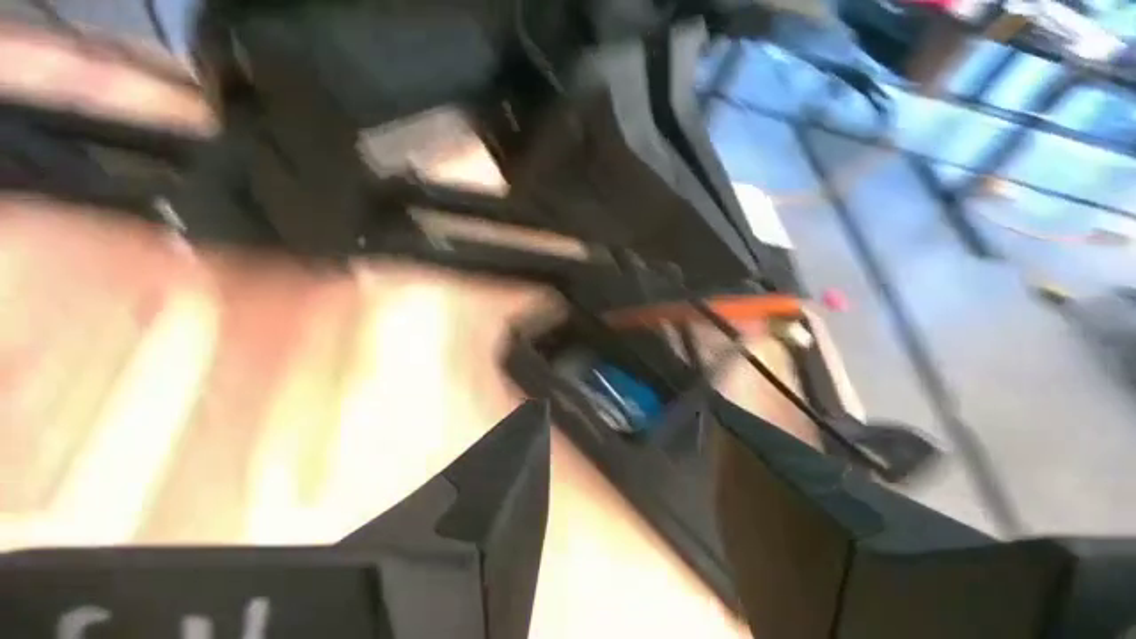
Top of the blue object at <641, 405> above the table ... 0.032 metres
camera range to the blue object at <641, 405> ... 0.313 metres
